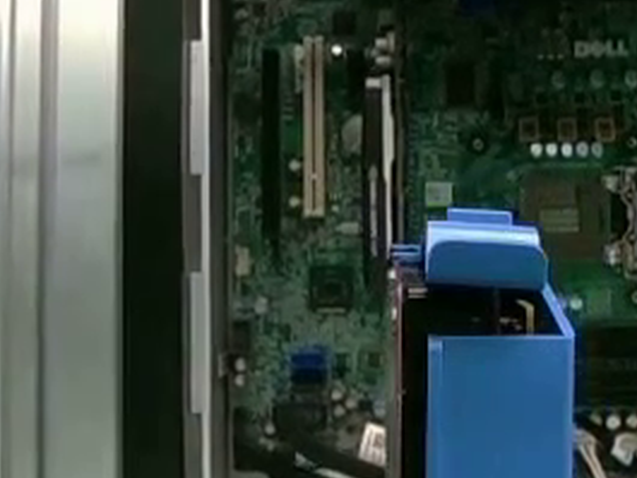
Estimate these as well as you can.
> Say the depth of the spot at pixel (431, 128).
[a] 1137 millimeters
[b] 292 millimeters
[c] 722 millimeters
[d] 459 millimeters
[d]
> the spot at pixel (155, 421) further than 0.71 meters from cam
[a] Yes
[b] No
[b]
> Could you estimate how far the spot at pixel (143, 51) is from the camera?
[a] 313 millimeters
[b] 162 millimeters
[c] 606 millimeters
[a]
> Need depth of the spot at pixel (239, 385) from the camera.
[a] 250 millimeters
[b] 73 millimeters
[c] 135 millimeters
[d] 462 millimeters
[d]
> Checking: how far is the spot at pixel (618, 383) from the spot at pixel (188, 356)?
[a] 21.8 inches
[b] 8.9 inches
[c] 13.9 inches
[b]
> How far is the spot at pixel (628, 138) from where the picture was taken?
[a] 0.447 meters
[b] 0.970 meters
[a]
